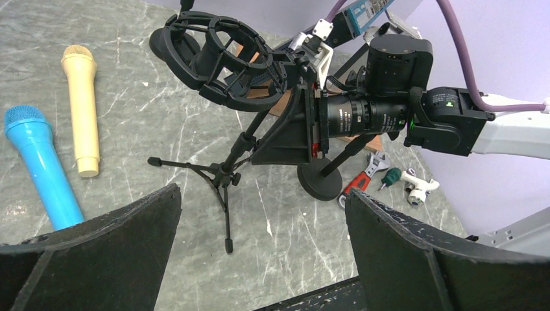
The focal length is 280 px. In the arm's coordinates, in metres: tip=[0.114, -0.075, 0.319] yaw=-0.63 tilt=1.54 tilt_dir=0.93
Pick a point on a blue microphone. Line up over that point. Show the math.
Blue microphone: at (27, 129)
Spot straight below the gripper: (164, 295)
Error right in the image ≈ -0.224 m
Error up in the image ≈ 0.170 m
Image right, in the arm's axes = (cos(yaw), sin(yaw)) = (cos(-0.63), sin(-0.63)) = (0.808, -0.589)
Image up, in the arm's axes = (-sin(yaw), cos(yaw)) = (0.589, 0.808)
Move = error right × image right + error up × image up = -0.224 × (0.808, -0.589) + 0.170 × (0.589, 0.808) = (-0.081, 0.269) m
Target = tip + move = (0.114, -0.075) + (-0.081, 0.269) = (0.033, 0.194) m
Distance to move = √((-0.081)² + 0.269²) = 0.281 m
Lined up to begin with (within 0.02 m)? 0.281 ≥ 0.02, so no
